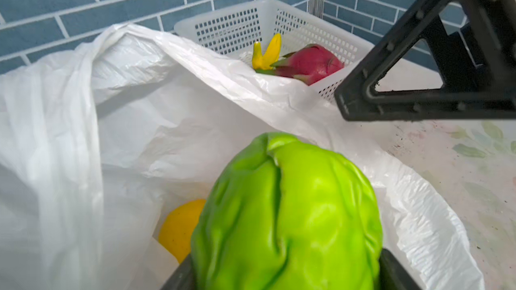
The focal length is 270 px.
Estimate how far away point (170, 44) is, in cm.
16.5
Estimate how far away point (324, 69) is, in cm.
50.1
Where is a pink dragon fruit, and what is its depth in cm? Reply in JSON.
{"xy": [309, 64], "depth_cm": 50.9}
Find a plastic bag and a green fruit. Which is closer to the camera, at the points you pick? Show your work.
Plastic bag: pixel (57, 157), depth ~ 13.5 cm
Green fruit: pixel (287, 241), depth ~ 6.4 cm
Compare the depths: 6.4 < 13.5
Answer: green fruit
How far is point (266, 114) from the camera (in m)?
0.190
